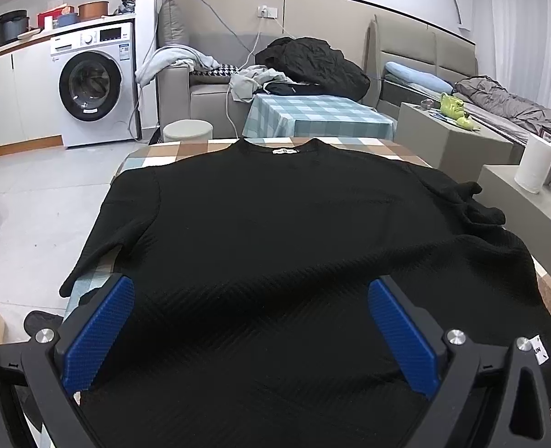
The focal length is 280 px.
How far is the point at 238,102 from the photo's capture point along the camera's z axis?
6.858 ft

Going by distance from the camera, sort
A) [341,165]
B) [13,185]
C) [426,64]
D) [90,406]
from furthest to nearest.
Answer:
1. [426,64]
2. [13,185]
3. [341,165]
4. [90,406]

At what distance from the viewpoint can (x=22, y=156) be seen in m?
1.984

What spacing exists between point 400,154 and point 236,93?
5.055 ft

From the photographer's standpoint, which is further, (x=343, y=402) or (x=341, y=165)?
(x=341, y=165)

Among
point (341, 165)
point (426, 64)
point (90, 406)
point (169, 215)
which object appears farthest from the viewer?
point (426, 64)

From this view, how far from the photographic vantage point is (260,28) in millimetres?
2421

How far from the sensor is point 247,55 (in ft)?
8.325

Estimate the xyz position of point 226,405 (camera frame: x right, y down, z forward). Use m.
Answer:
(-0.047, 0.196, 0.252)

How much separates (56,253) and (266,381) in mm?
1422

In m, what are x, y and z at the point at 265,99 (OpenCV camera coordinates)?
(-0.059, -0.887, 1.869)

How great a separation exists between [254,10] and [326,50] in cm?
90.3

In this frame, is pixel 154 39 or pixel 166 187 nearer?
pixel 166 187

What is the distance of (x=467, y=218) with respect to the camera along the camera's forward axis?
528mm

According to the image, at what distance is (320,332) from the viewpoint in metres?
0.339

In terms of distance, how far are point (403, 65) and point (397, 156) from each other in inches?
114.25

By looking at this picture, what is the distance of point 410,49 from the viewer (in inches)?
110.09

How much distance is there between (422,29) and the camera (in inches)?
105.90

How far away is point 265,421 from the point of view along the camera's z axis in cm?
24.1

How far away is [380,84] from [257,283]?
3.258 m

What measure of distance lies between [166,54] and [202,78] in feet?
1.373

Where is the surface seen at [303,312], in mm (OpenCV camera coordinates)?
(39, 117, 361)

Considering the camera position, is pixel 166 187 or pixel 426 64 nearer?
pixel 166 187
